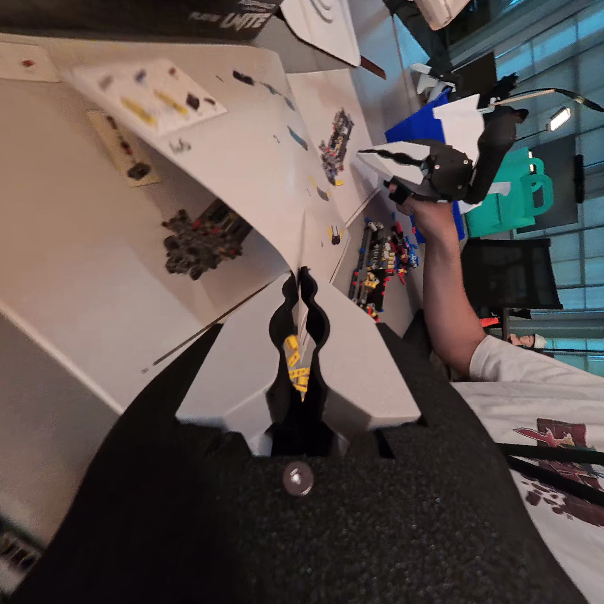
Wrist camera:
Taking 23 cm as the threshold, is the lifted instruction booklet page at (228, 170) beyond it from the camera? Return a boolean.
false
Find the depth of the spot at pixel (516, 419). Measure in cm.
39.2 cm
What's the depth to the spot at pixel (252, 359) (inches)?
3.2 in
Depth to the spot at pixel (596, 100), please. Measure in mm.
4830 mm
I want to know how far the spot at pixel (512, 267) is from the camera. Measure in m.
1.303 m
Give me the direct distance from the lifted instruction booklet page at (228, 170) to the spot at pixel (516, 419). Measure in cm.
51.7 cm
